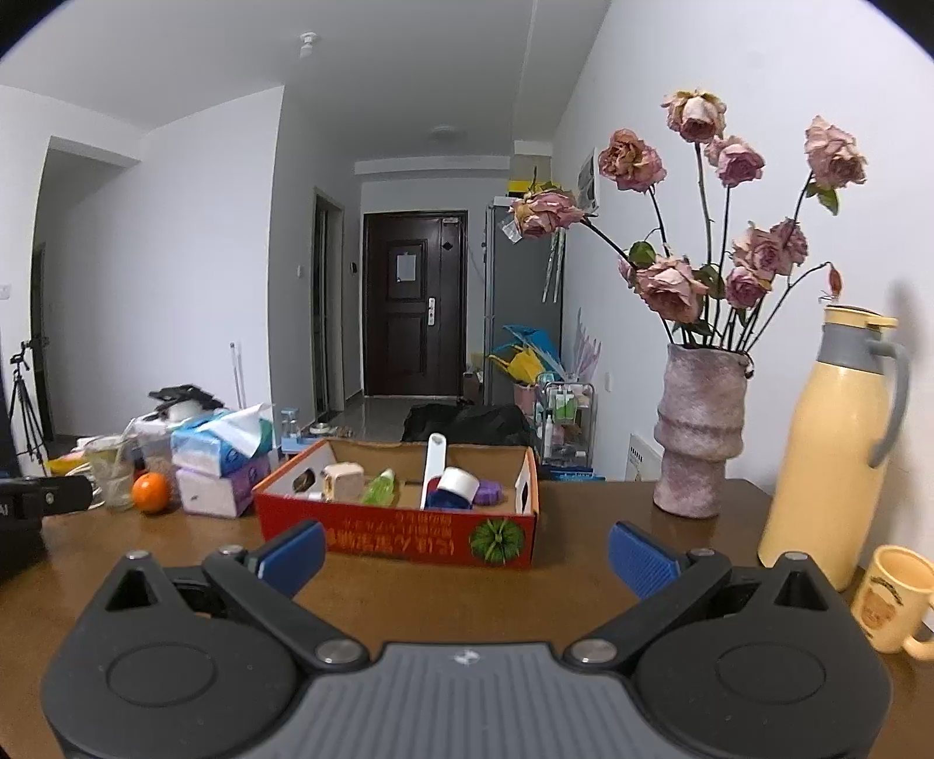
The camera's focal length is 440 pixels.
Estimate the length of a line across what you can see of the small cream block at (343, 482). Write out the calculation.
Physical size: about 5.4 cm
Edge pixels: (322, 481), (365, 484)
Apparent size = sqrt((365 - 322)^2 + (484 - 481)^2) = 43 px
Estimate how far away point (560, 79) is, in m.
2.11
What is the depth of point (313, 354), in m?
3.60
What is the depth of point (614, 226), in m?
1.72
